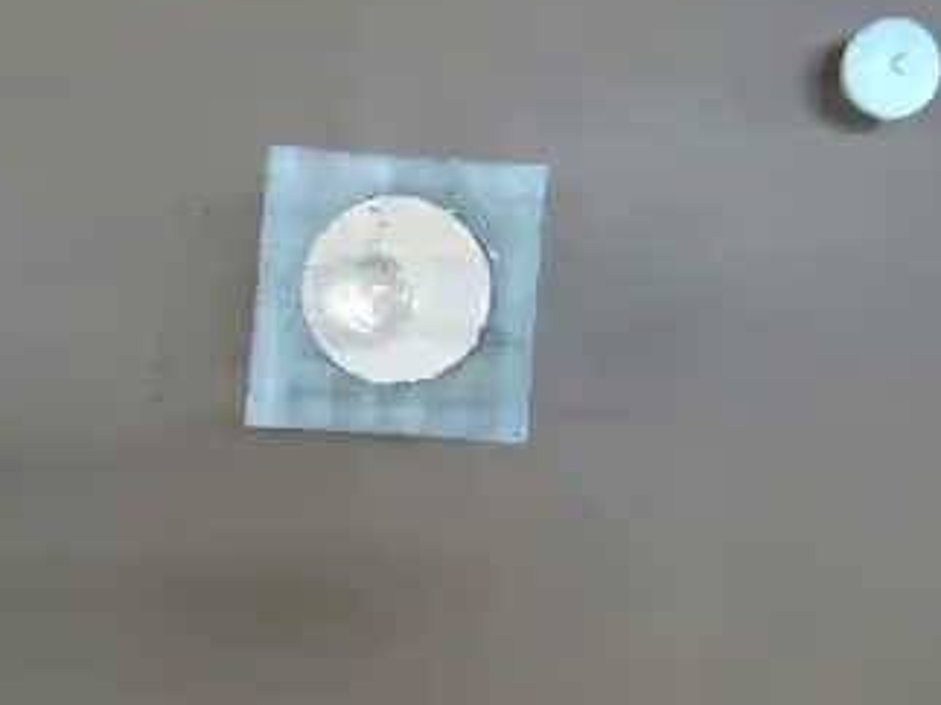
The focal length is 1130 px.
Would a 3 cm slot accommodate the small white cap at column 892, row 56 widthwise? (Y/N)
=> N.
